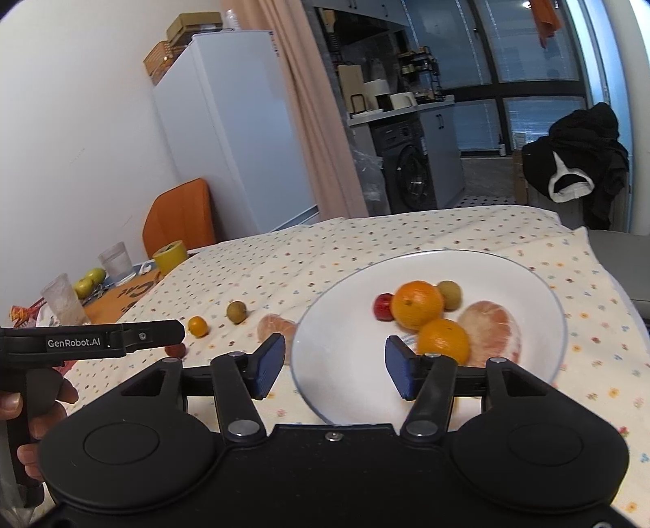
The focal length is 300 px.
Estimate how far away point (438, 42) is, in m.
2.076
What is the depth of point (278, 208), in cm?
118.5
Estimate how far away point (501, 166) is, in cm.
222.7
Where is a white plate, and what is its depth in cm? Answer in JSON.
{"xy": [341, 378], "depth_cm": 22.2}
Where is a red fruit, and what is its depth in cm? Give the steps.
Pixel: (382, 303)
Endpoints: (382, 293), (384, 321)
Size in pixels = sqrt((384 - 382)**2 + (321 - 293)**2) = 28 px
True size ~ 2.5 cm
Distance from the camera = focal length * true size / size in pixels = 300 * 2.5 / 28 = 26.8 cm
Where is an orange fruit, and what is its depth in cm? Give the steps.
Pixel: (418, 303)
Endpoints: (394, 317), (439, 290)
Size in pixels = sqrt((439 - 394)**2 + (317 - 290)**2) = 52 px
True size ~ 4.3 cm
Distance from the camera = focal length * true size / size in pixels = 300 * 4.3 / 52 = 24.8 cm
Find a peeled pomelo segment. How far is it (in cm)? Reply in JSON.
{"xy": [490, 327], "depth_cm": 19.8}
